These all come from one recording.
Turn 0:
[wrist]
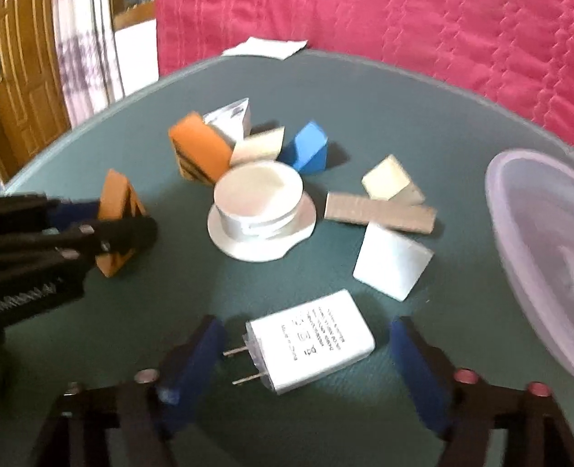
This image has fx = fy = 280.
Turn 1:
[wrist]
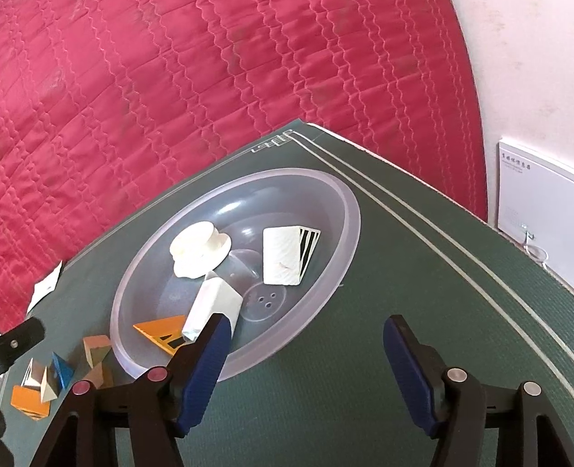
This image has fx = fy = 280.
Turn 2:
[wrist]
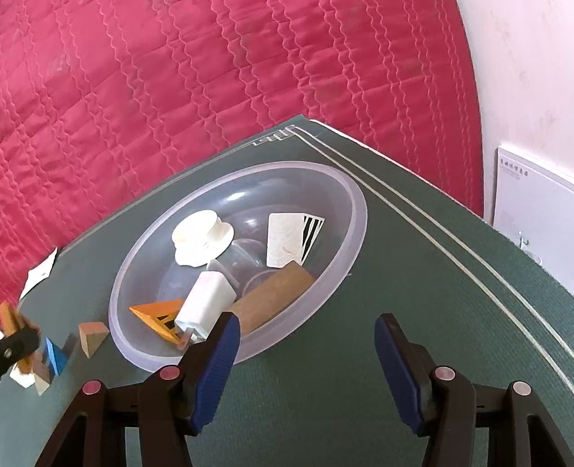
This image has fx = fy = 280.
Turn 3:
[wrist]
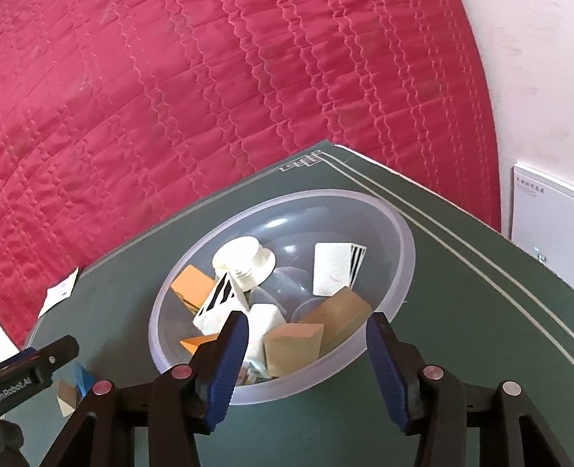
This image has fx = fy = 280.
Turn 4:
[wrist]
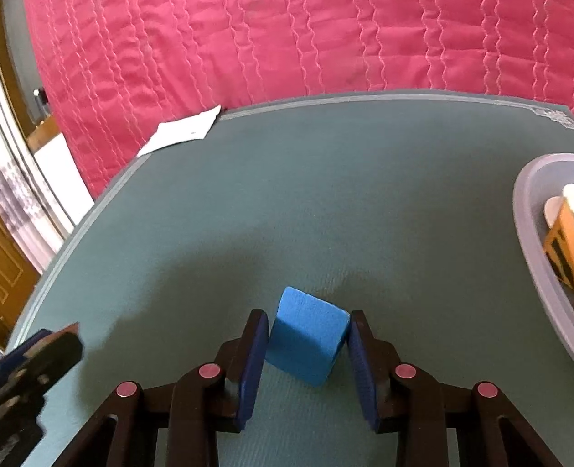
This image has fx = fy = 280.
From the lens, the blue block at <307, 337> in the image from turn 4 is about 4 in away.
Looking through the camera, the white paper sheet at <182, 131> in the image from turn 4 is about 17 in away.
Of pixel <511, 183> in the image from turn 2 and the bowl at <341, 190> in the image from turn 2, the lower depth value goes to the bowl at <341, 190> in the image from turn 2.
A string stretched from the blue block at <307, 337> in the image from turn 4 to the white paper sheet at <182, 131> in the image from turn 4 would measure 17 in.
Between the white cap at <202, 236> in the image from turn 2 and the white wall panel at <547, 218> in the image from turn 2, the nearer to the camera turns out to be the white cap.
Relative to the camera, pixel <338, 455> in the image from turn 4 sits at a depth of 4 in.
